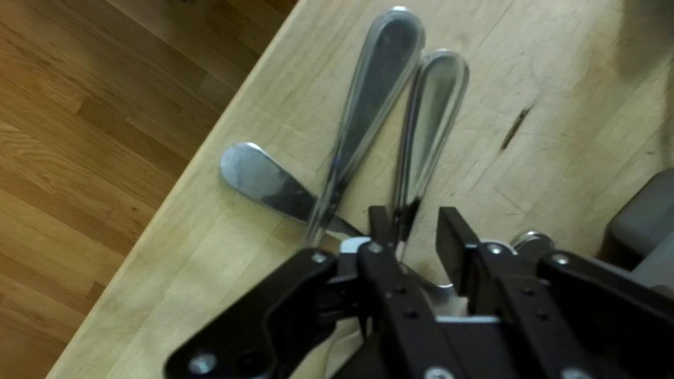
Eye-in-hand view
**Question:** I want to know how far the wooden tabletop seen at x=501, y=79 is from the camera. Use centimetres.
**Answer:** Roughly 16.3 cm.

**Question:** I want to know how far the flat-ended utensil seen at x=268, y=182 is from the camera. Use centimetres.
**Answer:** Roughly 16.3 cm.

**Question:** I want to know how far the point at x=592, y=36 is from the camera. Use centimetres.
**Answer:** Roughly 16.3 cm.

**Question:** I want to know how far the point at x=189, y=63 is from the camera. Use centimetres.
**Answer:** Roughly 98.0 cm.

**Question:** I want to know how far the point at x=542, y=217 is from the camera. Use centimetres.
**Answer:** Roughly 18.3 cm.

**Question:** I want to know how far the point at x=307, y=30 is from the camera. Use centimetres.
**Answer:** Roughly 15.0 cm.

